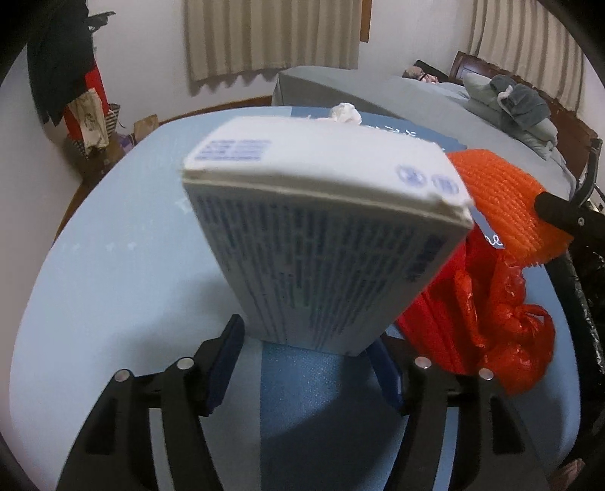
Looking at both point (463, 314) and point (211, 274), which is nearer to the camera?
point (463, 314)

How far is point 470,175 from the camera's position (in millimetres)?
131

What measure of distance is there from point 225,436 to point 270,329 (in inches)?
2.47

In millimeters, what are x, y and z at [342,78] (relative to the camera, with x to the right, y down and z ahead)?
(204, -909, 903)

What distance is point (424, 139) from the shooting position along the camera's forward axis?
1.018 feet

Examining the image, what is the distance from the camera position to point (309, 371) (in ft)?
0.354

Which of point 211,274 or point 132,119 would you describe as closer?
point 211,274

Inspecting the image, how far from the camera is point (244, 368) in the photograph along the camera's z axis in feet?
0.354

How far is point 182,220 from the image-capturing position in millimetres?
172

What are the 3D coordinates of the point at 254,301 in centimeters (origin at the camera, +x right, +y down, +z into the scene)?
(-1.6, 1.5, 7.7)

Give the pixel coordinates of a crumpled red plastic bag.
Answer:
[503, 328]

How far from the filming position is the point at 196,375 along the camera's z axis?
0.065 metres

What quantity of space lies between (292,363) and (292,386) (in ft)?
0.042

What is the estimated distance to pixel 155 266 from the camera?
143 millimetres

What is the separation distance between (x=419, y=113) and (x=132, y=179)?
828 mm

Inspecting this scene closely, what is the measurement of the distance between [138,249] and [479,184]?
0.262m

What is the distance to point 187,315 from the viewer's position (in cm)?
12.3

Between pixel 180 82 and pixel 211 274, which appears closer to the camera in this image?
pixel 211 274
